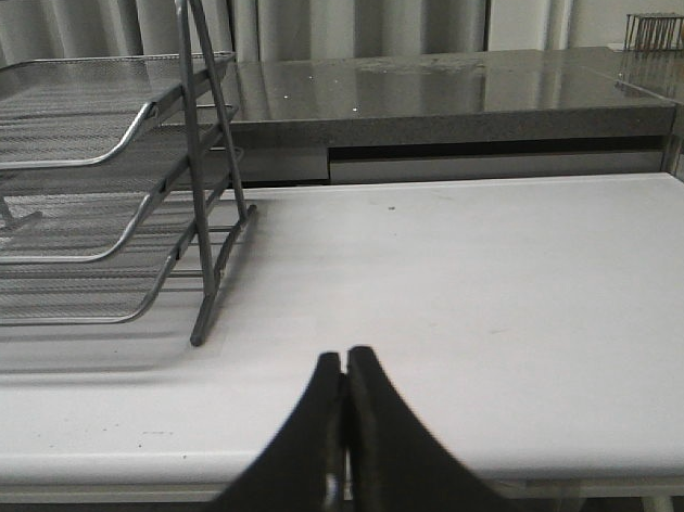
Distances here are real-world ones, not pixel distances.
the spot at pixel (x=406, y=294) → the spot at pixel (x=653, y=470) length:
23.0 cm
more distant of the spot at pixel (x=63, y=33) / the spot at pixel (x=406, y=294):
the spot at pixel (x=63, y=33)
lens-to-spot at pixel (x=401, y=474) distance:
6.9 cm
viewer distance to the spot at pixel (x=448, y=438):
34.2 cm
